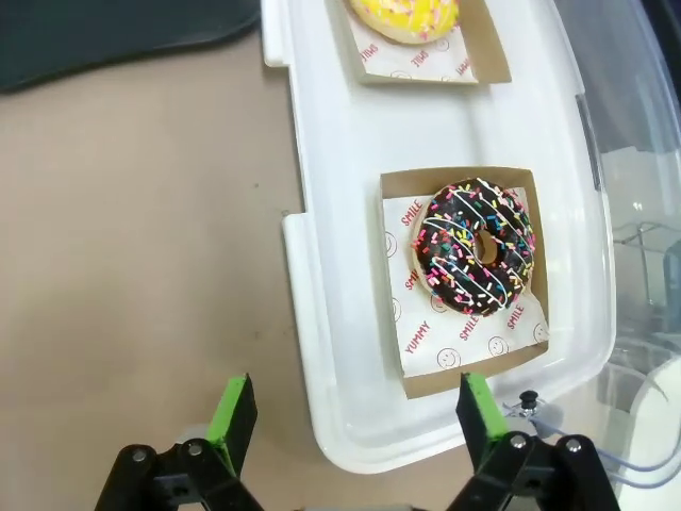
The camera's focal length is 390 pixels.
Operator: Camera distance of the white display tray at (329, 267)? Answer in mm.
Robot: It's roughly 245 mm from the lens.
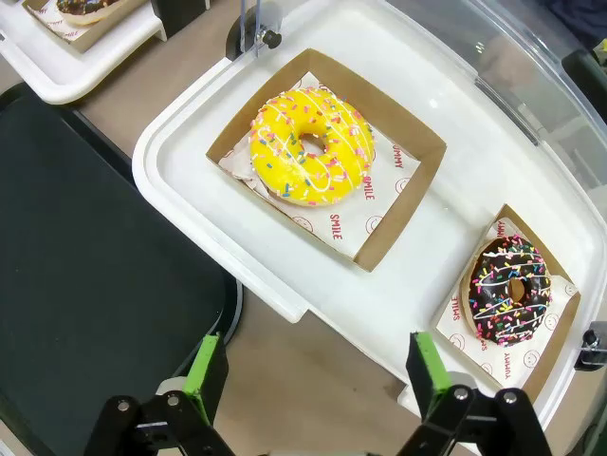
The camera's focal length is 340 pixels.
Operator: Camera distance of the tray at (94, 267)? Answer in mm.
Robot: It's roughly 234 mm from the lens.
